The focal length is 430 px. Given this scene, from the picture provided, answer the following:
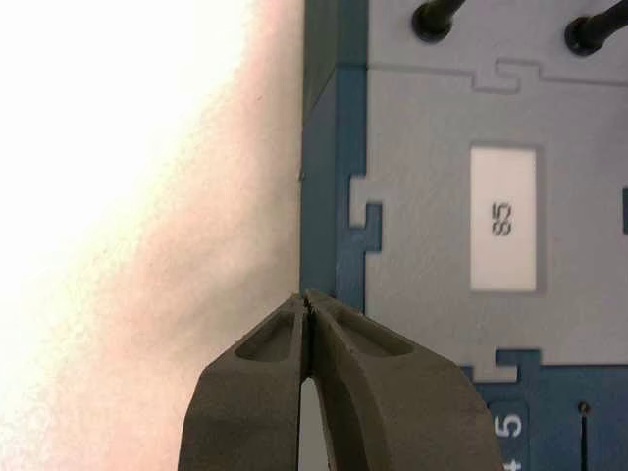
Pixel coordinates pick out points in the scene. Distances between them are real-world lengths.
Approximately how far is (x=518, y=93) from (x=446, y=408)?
0.126 m

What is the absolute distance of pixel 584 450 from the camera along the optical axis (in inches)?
6.03

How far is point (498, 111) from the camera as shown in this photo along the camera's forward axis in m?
0.155

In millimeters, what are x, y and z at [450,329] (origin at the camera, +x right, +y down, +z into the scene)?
(46, 32, 147)

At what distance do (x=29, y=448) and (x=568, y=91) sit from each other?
0.280 meters

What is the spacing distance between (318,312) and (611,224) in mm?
116

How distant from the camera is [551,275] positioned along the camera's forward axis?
15.5 cm

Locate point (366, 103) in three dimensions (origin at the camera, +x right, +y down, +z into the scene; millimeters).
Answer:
(17, -45, 146)

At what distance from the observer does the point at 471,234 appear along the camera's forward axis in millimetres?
151

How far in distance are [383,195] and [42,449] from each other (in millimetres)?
202

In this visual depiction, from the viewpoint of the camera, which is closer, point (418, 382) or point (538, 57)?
point (418, 382)

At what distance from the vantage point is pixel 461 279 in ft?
0.489

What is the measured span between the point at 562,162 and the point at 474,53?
0.164 feet

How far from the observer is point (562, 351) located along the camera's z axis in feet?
0.505

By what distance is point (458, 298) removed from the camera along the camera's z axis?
148 mm

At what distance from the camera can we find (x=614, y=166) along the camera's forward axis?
16.2 cm

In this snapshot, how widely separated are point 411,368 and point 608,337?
112mm

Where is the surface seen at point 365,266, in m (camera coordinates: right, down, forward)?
(0.017, 0.010, 0.142)

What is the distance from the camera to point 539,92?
0.158 meters

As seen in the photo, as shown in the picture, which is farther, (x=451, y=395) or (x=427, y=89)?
(x=427, y=89)

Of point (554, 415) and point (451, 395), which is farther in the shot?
point (554, 415)
